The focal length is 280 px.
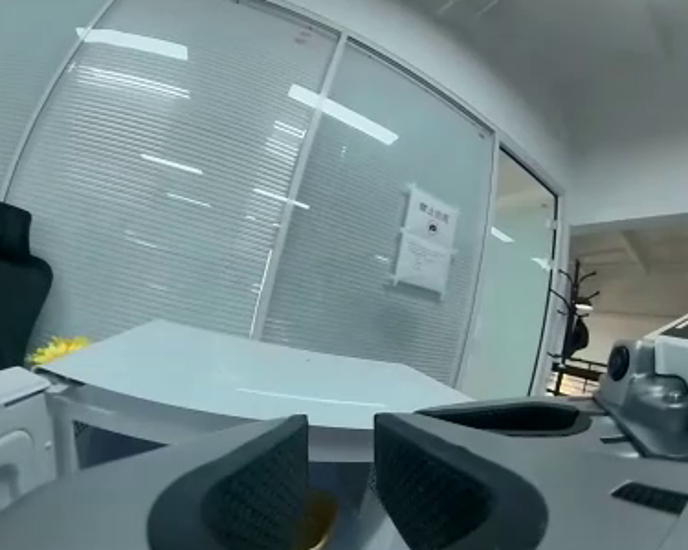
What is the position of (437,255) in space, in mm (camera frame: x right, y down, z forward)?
(458, -96, 1318)

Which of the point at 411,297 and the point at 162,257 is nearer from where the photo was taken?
the point at 162,257

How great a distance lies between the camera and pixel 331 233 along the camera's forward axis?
109.7 cm

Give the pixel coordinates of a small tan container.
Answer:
[309,534]

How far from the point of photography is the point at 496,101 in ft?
5.163

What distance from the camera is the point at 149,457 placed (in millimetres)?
63

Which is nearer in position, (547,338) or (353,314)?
(353,314)

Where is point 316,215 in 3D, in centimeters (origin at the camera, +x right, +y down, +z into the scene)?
(-10.8, -23.5, 107.3)

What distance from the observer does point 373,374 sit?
37.5cm

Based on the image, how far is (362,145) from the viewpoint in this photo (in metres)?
1.161

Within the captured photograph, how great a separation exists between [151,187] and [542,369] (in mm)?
2567

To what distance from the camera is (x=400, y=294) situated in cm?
123.1

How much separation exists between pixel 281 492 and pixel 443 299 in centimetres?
136.0

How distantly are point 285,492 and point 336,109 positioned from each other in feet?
4.288

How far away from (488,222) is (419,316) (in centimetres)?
71.6

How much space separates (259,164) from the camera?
98.3 cm

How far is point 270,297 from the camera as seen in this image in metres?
1.000
